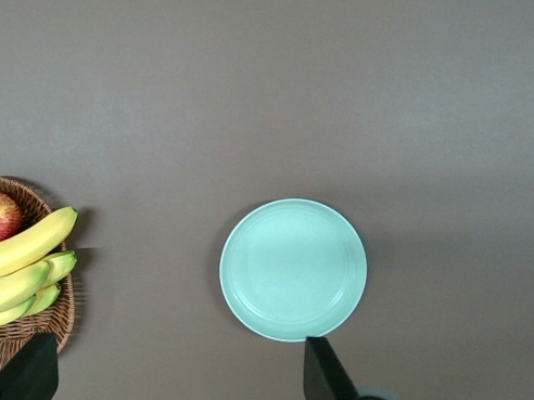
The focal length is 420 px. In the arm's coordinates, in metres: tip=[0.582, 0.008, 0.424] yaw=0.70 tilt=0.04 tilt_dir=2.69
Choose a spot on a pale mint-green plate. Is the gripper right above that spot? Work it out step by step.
Pale mint-green plate: pixel (293, 261)
Spot straight below the gripper: (206, 228)
Offset right in the image ≈ 0.121 m
Offset up in the image ≈ -0.049 m
Image right, in the arm's axes = (cos(yaw), sin(yaw)) = (cos(0.70), sin(0.70)) = (0.765, 0.644)
Image up, in the arm's axes = (-sin(yaw), cos(yaw)) = (-0.644, 0.765)
Move = offset right × image right + offset up × image up = 0.121 × (0.765, 0.644) + (-0.049) × (-0.644, 0.765) = (0.124, 0.040) m
Goal = tip + move = (0.582, 0.008) + (0.124, 0.040) = (0.706, 0.048) m
Length of the move = √(0.124² + 0.040²) = 0.130 m
Lined up (within 0.02 m)? 0.130 ≥ 0.02, so no
